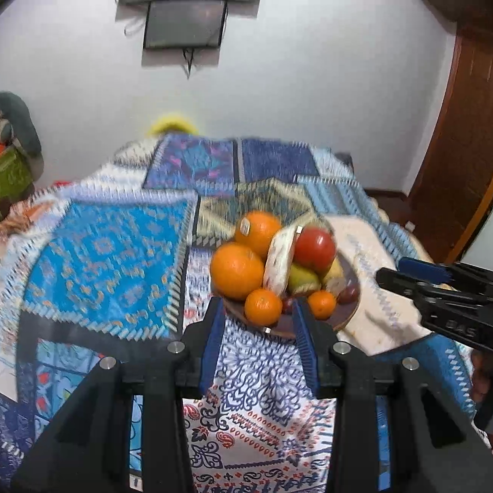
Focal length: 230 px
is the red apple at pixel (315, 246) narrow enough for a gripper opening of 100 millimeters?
yes

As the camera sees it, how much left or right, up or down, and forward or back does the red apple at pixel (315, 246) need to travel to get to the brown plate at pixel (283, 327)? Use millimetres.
left by 37 millimeters, down by 85 millimeters, back by 19 millimeters

